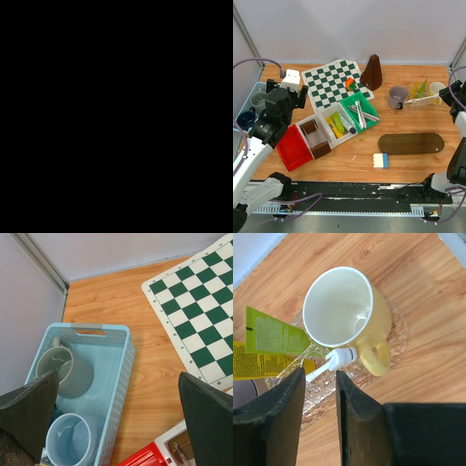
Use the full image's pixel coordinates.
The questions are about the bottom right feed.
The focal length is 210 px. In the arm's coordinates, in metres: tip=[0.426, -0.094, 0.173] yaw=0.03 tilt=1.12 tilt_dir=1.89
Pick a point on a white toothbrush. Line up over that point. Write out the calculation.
White toothbrush: at (334, 359)
Spot straight below the gripper: (385, 376)
Error right in the image ≈ -0.013 m
Error up in the image ≈ 0.013 m
Image right, in the arm's axes = (cos(yaw), sin(yaw)) = (cos(0.03), sin(0.03)) = (1.000, 0.030)
Image up, in the arm's axes = (-sin(yaw), cos(yaw)) = (-0.030, 1.000)
Move = error right × image right + error up × image up = -0.013 × (1.000, 0.030) + 0.013 × (-0.030, 1.000) = (-0.013, 0.013) m
Target = tip + move = (0.426, -0.094) + (-0.013, 0.013) = (0.413, -0.081) m
Distance to move = √((-0.013)² + 0.013²) = 0.018 m
Lined up already (within 0.02 m)? 0.018 < 0.02, so yes
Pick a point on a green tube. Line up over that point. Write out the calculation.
Green tube: at (274, 336)
Spot straight below the gripper: (385, 376)
Error right in the image ≈ -0.077 m
Error up in the image ≈ 0.040 m
Image right, in the arm's axes = (cos(yaw), sin(yaw)) = (cos(0.03), sin(0.03)) = (1.000, 0.030)
Image up, in the arm's axes = (-sin(yaw), cos(yaw)) = (-0.030, 1.000)
Move = error right × image right + error up × image up = -0.077 × (1.000, 0.030) + 0.040 × (-0.030, 1.000) = (-0.078, 0.038) m
Target = tip + move = (0.426, -0.094) + (-0.078, 0.038) = (0.348, -0.056) m
Distance to move = √((-0.078)² + 0.038²) = 0.087 m
Lined up already (within 0.02 m)? 0.087 ≥ 0.02, so no
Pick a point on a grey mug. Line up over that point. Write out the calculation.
Grey mug: at (238, 395)
Spot straight below the gripper: (385, 376)
Error right in the image ≈ -0.210 m
Error up in the image ≈ -0.027 m
Image right, in the arm's axes = (cos(yaw), sin(yaw)) = (cos(0.03), sin(0.03)) = (1.000, 0.030)
Image up, in the arm's axes = (-sin(yaw), cos(yaw)) = (-0.030, 1.000)
Move = error right × image right + error up × image up = -0.210 × (1.000, 0.030) + (-0.027) × (-0.030, 1.000) = (-0.209, -0.033) m
Target = tip + move = (0.426, -0.094) + (-0.209, -0.033) = (0.217, -0.127) m
Distance to move = √((-0.209)² + (-0.033)²) = 0.212 m
Lined up already (within 0.02 m)? 0.212 ≥ 0.02, so no
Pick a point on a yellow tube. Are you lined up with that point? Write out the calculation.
Yellow tube: at (255, 363)
Spot straight below the gripper: (385, 376)
Error right in the image ≈ -0.112 m
Error up in the image ≈ 0.014 m
Image right, in the arm's axes = (cos(yaw), sin(yaw)) = (cos(0.03), sin(0.03)) = (1.000, 0.030)
Image up, in the arm's axes = (-sin(yaw), cos(yaw)) = (-0.030, 1.000)
Move = error right × image right + error up × image up = -0.112 × (1.000, 0.030) + 0.014 × (-0.030, 1.000) = (-0.112, 0.011) m
Target = tip + move = (0.426, -0.094) + (-0.112, 0.011) = (0.314, -0.083) m
Distance to move = √((-0.112)² + 0.011²) = 0.113 m
Lined up (within 0.02 m)? 0.113 ≥ 0.02, so no
